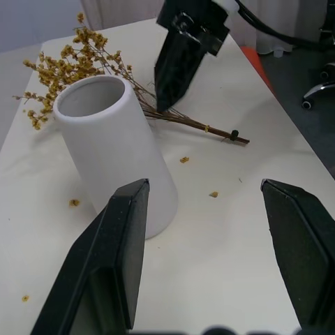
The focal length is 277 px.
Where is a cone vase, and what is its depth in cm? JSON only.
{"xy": [112, 139], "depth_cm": 17.6}
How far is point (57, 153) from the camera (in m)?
0.35
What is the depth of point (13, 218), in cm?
28.8
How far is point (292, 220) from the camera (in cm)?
7.8
